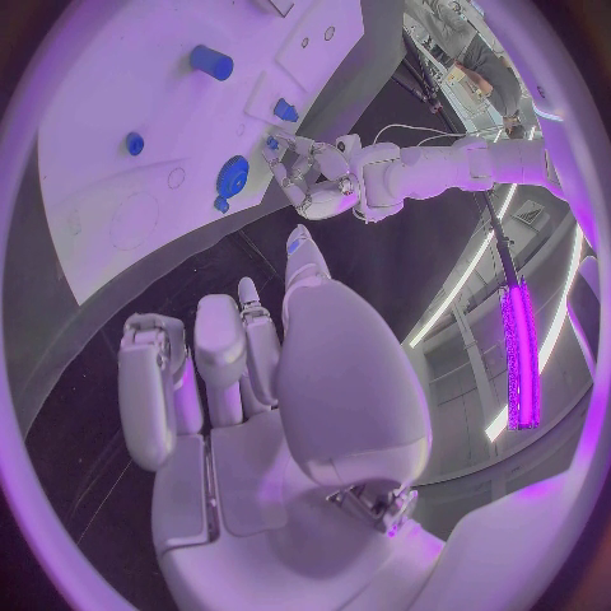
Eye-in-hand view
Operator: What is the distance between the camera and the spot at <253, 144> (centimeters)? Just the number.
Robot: 22.6
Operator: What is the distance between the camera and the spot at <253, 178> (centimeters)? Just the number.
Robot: 30.4
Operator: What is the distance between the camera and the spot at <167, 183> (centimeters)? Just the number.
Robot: 14.6
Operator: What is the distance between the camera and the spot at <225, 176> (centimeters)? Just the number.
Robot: 21.3
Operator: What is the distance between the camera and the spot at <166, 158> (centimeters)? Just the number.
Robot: 12.2
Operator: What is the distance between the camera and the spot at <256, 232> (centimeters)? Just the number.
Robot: 95.2
